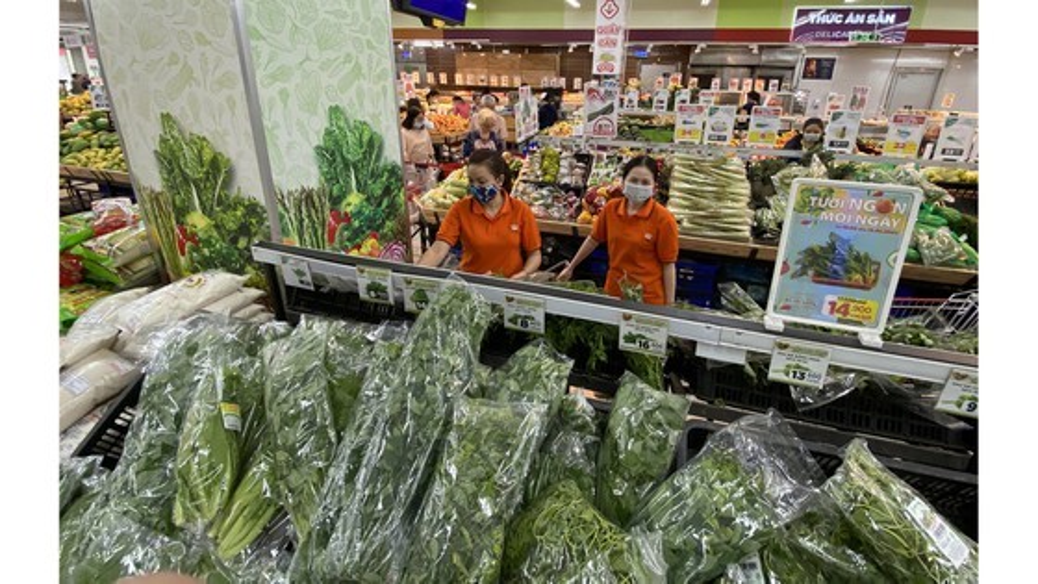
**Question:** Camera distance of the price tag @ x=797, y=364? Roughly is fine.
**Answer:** It's roughly 1104 millimeters from the lens.

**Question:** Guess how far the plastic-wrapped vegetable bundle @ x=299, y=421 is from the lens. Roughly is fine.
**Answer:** Looks like 1071 millimeters.

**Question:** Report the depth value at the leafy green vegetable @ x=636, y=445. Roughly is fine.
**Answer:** Looks like 1039 millimeters.

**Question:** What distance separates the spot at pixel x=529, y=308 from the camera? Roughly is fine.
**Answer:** About 1282 millimeters from the camera.

